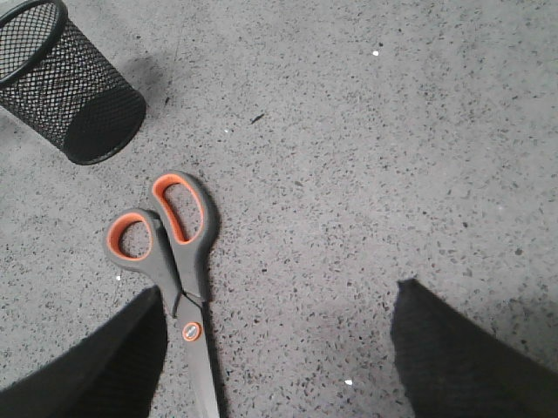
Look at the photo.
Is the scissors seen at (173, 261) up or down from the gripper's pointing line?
It's down in the gripper's frame.
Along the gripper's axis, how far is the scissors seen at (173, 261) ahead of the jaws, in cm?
Roughly 14.6 centimetres ahead of the tips.
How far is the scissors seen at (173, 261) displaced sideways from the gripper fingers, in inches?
Just about 2.7 inches left.
